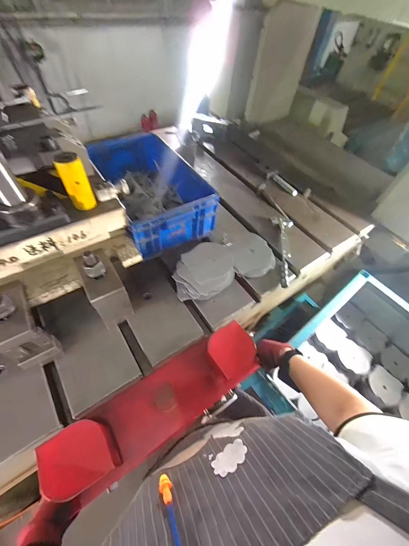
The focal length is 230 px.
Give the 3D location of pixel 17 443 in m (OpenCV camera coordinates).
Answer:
(-0.474, 0.431, 0.579)

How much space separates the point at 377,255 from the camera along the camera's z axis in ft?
4.07

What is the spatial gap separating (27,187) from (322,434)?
2.227 ft

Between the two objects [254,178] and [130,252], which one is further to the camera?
[254,178]

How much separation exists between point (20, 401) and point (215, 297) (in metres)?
0.61

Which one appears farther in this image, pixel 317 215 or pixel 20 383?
pixel 317 215

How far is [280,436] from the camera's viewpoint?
26.3cm

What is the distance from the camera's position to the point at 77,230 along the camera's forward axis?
1.835 ft

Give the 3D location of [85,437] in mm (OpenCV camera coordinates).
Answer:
(-244, 337, 470)

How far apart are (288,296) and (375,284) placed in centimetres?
45.1

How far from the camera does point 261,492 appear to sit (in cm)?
21.6

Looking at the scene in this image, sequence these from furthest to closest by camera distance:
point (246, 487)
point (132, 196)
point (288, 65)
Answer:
point (288, 65) > point (132, 196) > point (246, 487)

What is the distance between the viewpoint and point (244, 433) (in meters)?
0.28

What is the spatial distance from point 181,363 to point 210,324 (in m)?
0.14

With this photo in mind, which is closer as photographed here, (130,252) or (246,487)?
(246,487)

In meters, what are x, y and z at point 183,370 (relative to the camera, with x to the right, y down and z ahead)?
(-0.057, 0.269, 0.634)

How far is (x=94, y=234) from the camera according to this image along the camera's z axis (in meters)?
0.59

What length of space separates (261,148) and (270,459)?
1.43m

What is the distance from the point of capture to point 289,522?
18.8 cm

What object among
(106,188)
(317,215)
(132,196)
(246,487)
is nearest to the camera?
(246,487)

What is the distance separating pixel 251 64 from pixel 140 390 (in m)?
1.85

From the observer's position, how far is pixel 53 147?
52.4cm

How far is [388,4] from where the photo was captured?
0.97 meters
